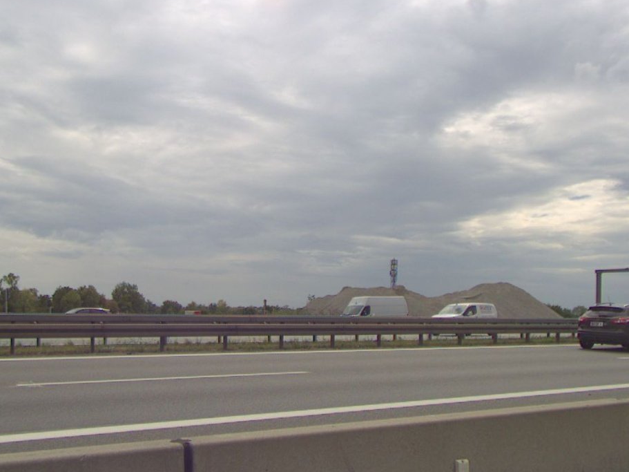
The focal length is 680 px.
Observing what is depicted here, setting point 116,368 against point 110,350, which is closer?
point 116,368

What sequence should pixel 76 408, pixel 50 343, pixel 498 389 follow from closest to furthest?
pixel 76 408 < pixel 498 389 < pixel 50 343

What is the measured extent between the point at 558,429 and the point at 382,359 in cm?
1199

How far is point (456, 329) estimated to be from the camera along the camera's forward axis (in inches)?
999

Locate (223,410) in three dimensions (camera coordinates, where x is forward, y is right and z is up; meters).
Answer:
(8.30, -1.13, -2.09)

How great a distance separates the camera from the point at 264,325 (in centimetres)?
1939

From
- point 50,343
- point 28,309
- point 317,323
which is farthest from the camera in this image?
point 317,323

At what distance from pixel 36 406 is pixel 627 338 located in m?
21.9

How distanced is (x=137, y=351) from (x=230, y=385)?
5386mm

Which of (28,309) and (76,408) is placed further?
(28,309)

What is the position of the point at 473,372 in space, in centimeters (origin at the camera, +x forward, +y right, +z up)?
(1406, 309, -261)

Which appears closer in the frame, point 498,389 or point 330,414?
point 330,414

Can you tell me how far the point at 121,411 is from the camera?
7.78 meters

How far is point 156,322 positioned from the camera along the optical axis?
17100 mm

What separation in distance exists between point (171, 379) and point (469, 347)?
12.3m

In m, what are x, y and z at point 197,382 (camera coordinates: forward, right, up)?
(10.65, -1.87, -2.25)

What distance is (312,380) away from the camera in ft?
38.5

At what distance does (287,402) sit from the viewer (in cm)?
921

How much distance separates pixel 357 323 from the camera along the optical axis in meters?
21.9

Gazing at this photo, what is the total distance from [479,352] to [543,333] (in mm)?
4925

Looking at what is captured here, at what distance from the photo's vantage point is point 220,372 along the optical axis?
12.3m

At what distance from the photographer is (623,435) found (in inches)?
195

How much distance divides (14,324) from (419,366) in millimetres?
9076
